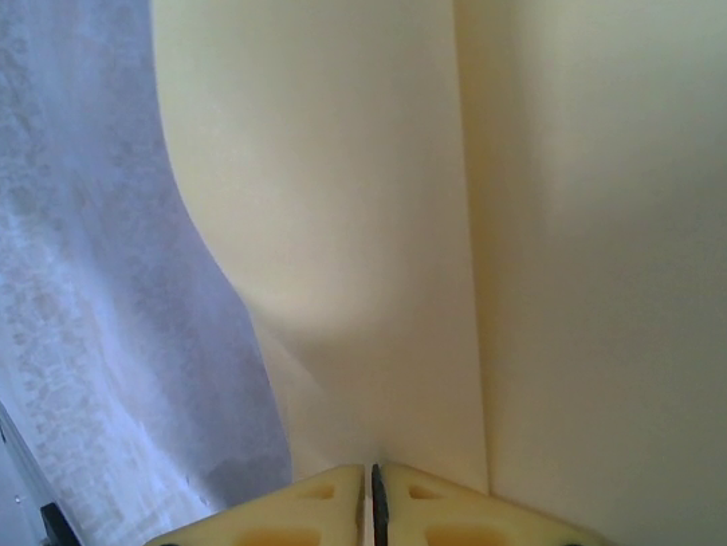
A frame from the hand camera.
distance from camera to the paper near [546, 232]?
(1) 6.1 cm
(2) 3.5 cm
(3) 2.0 cm
(4) 1.1 cm
(1) 6.1 cm

From the camera, how far is the spot at [432, 413]?
(1) 8.2 cm
(2) 14.8 cm
(3) 48.0 cm
(4) 26.7 cm
(1) 8.2 cm

What is the distance between the paper near [546, 232] and the spot at [388, 91], measured point to point? I need it in centimeters.
3.1 cm

Estimate depth: the spot at [467, 183].
(1) 6.8 cm
(2) 12.3 cm
(1) 6.8 cm

